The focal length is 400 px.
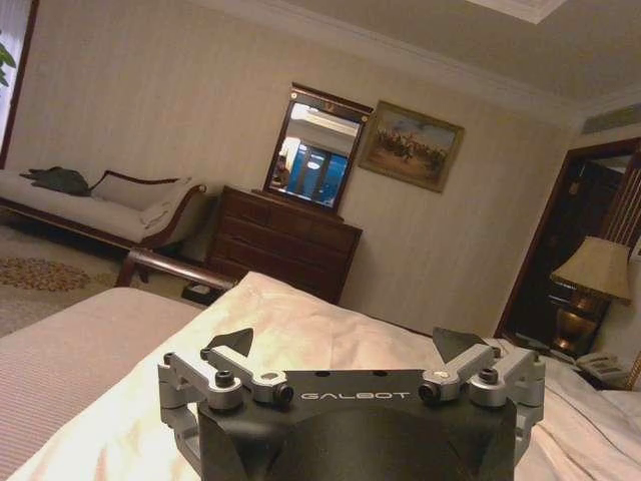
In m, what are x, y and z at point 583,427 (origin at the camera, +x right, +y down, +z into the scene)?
(0.704, 0.487, 1.061)

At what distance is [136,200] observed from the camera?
11.238ft

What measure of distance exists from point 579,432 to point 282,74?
3.200 m

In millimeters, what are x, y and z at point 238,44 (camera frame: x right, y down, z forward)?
(-709, -1713, 3327)

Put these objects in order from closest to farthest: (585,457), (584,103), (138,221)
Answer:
(585,457)
(138,221)
(584,103)

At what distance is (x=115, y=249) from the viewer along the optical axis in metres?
3.388

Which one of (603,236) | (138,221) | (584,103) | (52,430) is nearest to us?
(52,430)

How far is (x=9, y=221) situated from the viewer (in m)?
3.154

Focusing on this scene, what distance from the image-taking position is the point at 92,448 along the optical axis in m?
0.570

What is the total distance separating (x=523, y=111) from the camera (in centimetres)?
338.8

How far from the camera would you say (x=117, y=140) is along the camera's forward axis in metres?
3.440

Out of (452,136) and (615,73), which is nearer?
(615,73)

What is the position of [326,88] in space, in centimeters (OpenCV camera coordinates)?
(2.9, -135.3, 337.5)

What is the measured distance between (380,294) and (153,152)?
2.376 meters

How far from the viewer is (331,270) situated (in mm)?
3123

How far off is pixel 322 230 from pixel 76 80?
250.1 cm

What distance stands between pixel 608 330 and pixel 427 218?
158.8 centimetres

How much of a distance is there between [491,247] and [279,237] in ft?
6.264

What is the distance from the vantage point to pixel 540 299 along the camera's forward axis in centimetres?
324.8

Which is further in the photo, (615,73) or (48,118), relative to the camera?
(48,118)

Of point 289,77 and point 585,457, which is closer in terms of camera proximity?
point 585,457

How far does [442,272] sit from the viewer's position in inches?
141.39

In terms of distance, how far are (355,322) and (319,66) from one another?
2.565 meters
